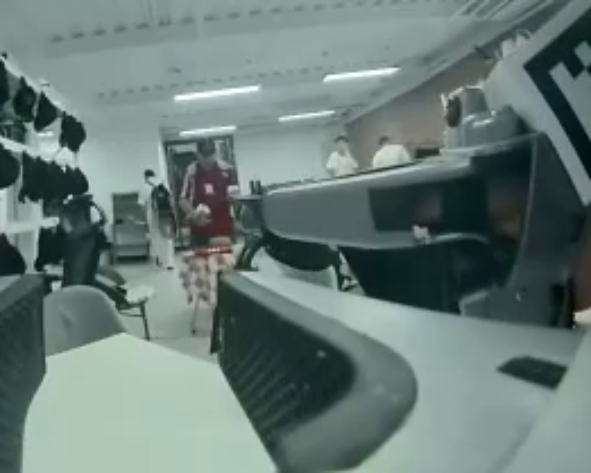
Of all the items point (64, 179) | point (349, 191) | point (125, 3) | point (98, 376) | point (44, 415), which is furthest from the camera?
point (125, 3)

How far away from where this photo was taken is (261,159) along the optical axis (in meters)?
5.88

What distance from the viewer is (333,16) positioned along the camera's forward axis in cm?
345.8

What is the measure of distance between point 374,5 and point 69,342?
427.4cm

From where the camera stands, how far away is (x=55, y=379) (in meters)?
0.59

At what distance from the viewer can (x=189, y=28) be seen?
2.97 m

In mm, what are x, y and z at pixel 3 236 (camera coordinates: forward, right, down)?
(1172, -1227, 99)

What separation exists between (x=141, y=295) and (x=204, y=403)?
211.0cm

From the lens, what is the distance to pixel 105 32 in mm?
2661

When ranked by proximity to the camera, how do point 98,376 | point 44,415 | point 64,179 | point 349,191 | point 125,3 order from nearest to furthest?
point 349,191, point 44,415, point 98,376, point 64,179, point 125,3

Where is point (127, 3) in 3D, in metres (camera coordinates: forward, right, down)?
(2.281, -1.352, -2.030)

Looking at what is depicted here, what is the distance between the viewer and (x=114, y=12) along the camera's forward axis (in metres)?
2.37

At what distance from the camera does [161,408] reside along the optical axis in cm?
56.6

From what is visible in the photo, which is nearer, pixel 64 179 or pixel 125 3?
pixel 64 179

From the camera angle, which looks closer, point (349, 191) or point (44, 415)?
point (349, 191)

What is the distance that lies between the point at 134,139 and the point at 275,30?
2.69m

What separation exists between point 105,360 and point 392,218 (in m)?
0.75

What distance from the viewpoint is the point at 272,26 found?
3.26 metres

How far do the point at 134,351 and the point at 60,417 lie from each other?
0.28m

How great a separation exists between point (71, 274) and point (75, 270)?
0.03 m

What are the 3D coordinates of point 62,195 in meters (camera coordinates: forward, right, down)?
(1.861, -1.450, -0.177)

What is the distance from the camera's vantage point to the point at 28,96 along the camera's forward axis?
1293 millimetres
